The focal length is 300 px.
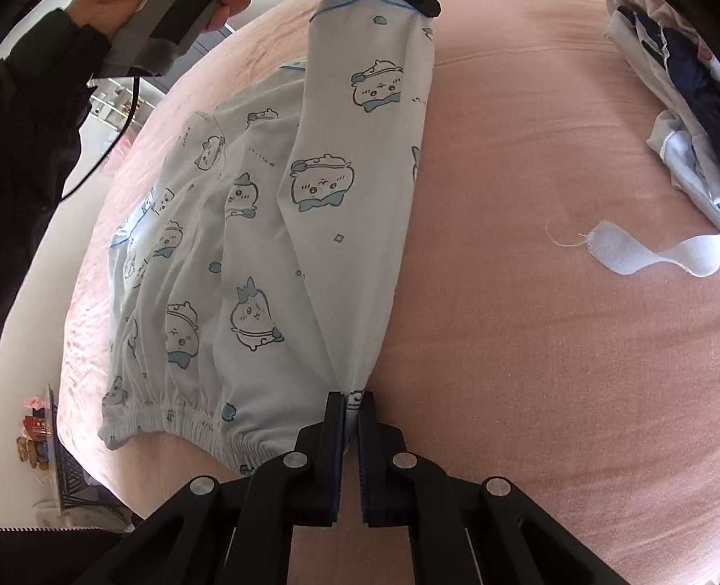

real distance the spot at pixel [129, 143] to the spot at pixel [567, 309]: 236.9 cm
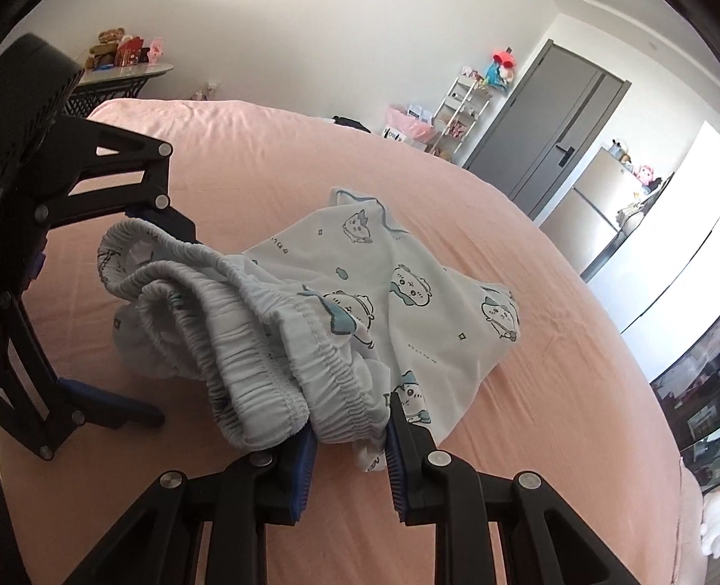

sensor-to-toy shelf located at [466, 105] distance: 205.0 cm
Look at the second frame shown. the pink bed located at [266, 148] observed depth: 40.8 cm
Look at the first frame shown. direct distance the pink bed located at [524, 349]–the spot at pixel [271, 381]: 10.7 cm
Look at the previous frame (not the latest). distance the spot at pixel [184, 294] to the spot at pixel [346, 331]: 11.7 cm
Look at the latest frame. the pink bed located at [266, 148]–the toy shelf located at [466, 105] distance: 235.7 cm
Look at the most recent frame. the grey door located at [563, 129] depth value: 186.1 cm
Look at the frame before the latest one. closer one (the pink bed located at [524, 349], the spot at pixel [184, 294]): the pink bed located at [524, 349]
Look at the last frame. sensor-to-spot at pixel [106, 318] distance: 14.6 cm
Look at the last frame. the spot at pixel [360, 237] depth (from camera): 27.1 cm
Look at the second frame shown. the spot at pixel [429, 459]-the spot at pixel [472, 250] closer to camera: the spot at pixel [429, 459]
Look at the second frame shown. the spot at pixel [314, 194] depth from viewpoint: 36.3 cm
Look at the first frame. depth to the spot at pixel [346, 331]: 12.1 cm
